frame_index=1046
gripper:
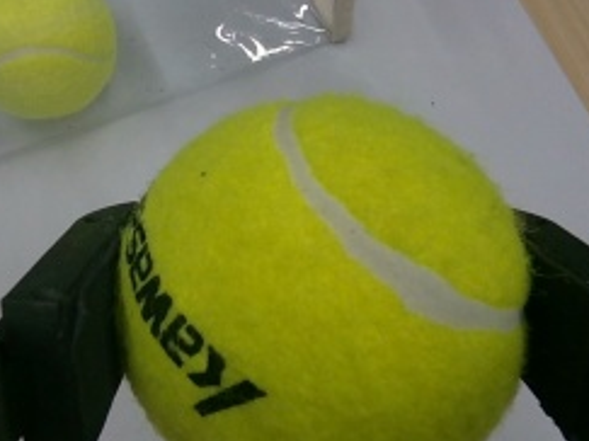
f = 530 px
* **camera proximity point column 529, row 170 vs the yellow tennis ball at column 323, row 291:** the yellow tennis ball at column 323, row 291
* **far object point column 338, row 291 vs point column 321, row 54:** point column 321, row 54
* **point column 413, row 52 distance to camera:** 29.0 cm
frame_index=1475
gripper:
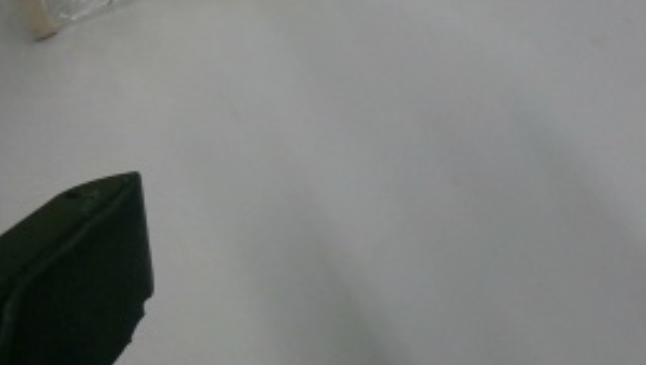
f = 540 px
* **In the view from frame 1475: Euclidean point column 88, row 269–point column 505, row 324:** 15.1 cm
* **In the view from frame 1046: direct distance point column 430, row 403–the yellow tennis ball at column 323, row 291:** 1.8 cm
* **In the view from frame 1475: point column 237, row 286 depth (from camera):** 19.2 cm
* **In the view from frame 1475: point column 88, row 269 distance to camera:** 7.2 cm
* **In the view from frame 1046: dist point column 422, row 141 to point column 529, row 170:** 23.4 cm
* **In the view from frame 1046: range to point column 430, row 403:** 6.4 cm
